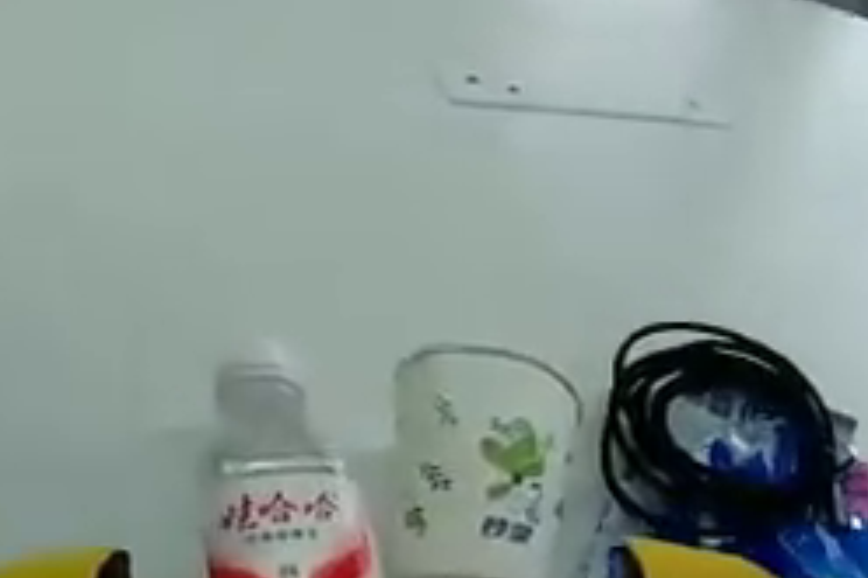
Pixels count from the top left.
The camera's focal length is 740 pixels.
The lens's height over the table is 24 cm.
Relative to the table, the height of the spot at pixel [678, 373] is 2 cm.
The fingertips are 12 cm off the table.
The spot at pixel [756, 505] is 3 cm above the table.
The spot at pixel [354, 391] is 0 cm above the table.
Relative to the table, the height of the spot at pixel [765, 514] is 3 cm.
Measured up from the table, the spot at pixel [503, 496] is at 6 cm.
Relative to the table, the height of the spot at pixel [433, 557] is 5 cm.
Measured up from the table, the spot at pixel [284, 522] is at 5 cm.
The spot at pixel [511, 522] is 5 cm above the table.
